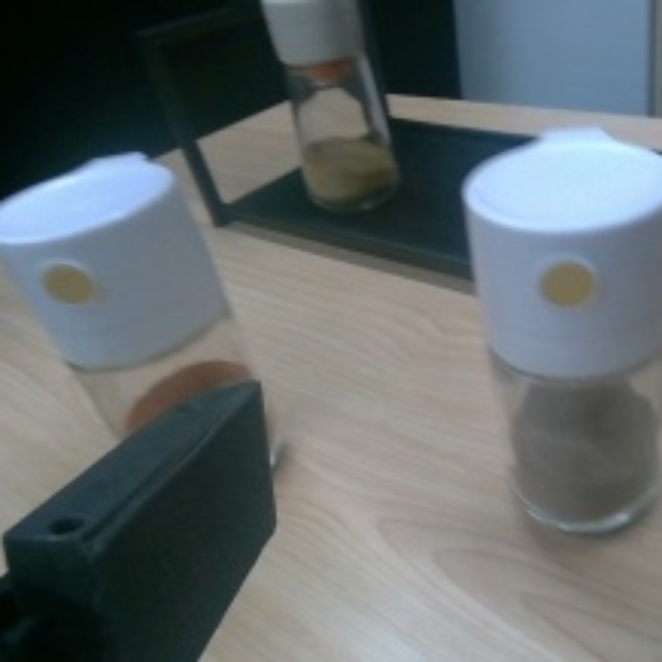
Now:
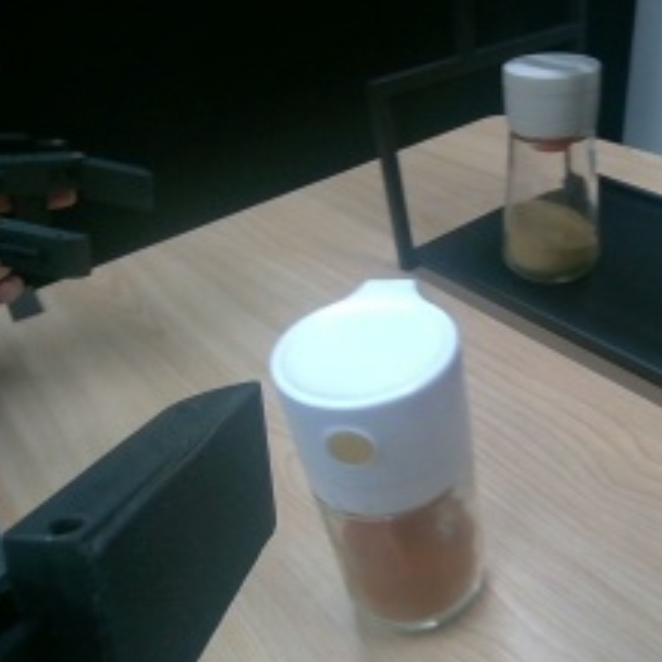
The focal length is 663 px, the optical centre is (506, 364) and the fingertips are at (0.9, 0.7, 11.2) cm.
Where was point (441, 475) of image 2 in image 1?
[187, 312]
